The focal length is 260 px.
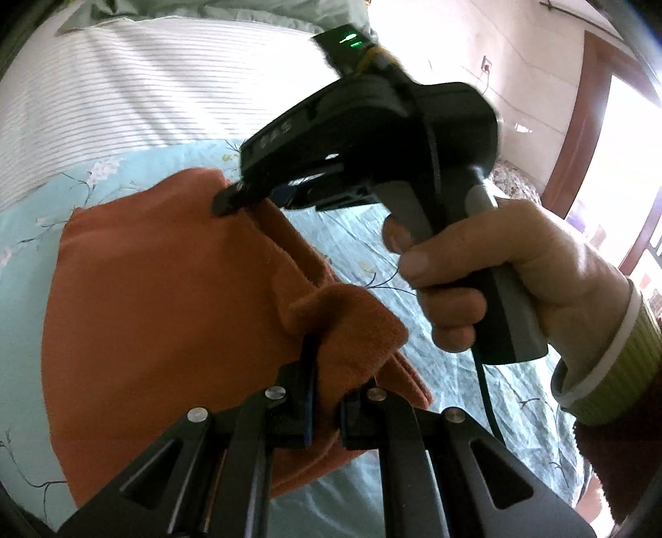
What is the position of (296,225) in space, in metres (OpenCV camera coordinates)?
(-0.030, -0.052, 0.251)

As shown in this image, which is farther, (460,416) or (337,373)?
(337,373)

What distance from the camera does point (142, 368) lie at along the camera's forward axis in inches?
4.25

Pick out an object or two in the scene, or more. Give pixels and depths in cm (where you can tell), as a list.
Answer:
- light blue flowered bedsheet (363, 240): 25.6 cm
- white striped quilt (145, 82)
- orange knitted garment (165, 289)

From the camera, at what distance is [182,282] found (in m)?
0.143

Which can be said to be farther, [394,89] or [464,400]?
[464,400]

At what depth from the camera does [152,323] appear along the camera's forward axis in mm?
125

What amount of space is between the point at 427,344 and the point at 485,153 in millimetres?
147

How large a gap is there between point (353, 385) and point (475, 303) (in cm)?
5.4

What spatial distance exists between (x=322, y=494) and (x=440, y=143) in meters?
0.170

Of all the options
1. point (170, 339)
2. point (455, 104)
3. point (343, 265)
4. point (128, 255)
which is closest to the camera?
point (455, 104)

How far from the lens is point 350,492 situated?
100 millimetres

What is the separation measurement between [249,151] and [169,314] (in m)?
0.102

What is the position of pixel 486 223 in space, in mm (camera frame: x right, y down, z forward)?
(57, -19, 76)

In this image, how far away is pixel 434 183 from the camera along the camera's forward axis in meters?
0.091

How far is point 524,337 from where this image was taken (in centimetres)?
7.7

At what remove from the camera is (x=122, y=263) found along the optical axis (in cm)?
14.3

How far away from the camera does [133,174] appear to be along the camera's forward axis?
0.907 ft
